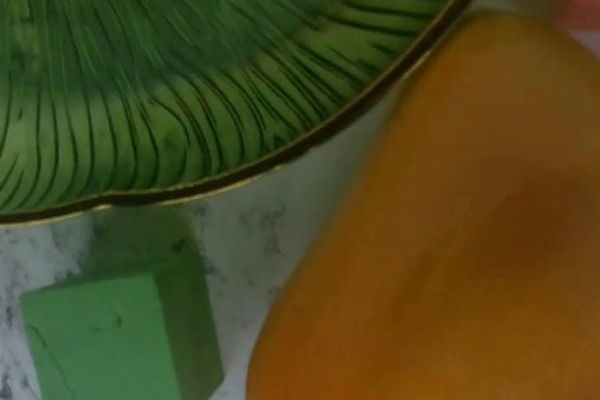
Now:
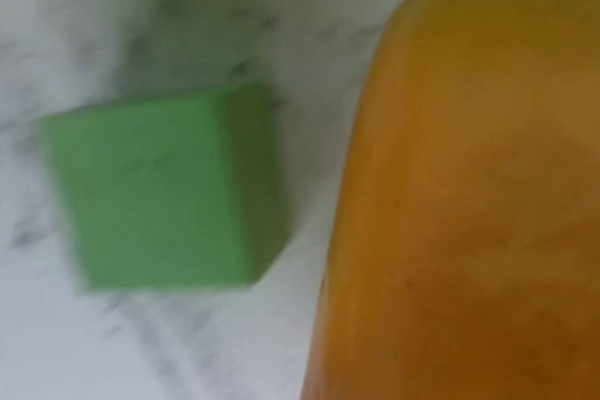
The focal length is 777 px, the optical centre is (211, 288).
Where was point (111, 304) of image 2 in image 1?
out of view
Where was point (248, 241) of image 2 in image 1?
[180, 381]
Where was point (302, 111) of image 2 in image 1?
[226, 280]
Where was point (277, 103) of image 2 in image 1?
[207, 275]
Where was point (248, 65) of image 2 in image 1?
[183, 247]
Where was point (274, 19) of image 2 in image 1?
[201, 212]
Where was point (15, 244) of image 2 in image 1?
out of view
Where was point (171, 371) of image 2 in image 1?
out of view
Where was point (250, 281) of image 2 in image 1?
out of view
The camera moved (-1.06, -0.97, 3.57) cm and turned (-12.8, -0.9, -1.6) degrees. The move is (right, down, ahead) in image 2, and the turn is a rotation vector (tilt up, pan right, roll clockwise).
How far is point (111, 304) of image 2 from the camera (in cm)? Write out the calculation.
Same point in image 1: out of view, so can't triangulate
Depth ≈ 18.9 cm
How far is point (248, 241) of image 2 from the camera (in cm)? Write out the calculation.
Same point in image 1: (180, 381)
Lens distortion: small
With the camera's turn undone = (180, 381) rotated by (12.8, 0.9, 1.6) degrees = (192, 206)
Disparity in x = 192 - 248 = -56 px
Pixels from centre = 192 - 211 = -19 px
Depth = (focal length × move right - pixels from centre × move ahead) / disparity = (777 × (-1.06) - (-19) × 3.57) / (-56) = (-823.62 - (-67.83)) / (-56) = -755.79 / (-56) = 13.5 cm
